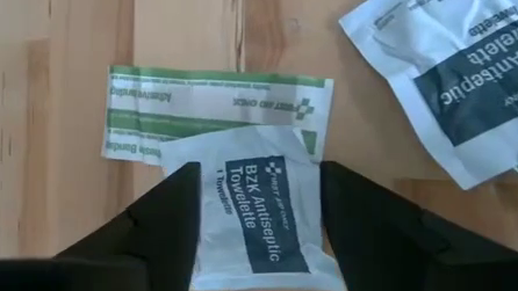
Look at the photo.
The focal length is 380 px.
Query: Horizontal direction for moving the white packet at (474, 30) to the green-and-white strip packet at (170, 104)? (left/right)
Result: left
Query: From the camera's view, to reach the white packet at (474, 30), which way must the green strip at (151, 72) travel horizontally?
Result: right
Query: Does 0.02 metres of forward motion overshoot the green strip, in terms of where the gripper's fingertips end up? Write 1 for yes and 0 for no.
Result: 0
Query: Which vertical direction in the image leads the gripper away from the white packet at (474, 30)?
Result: down
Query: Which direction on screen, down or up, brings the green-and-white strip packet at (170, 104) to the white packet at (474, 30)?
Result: up
